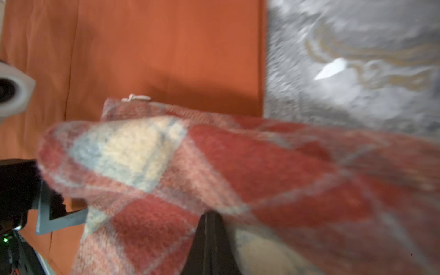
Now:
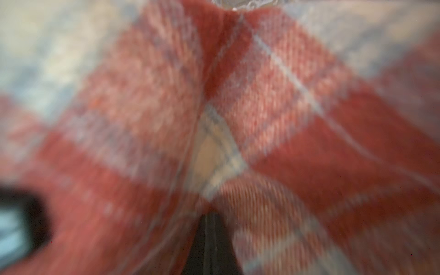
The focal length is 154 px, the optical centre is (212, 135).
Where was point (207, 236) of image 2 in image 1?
moved
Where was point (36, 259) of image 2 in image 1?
moved
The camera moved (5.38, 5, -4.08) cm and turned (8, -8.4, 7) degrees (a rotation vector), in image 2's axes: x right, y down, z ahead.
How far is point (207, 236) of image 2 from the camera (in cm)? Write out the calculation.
Match in image 1: it moved, so can't triangulate
Depth by eye ≈ 7.5 cm
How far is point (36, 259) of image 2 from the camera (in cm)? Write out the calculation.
Match in image 1: it moved, so can't triangulate
Depth by eye ≈ 5.0 cm
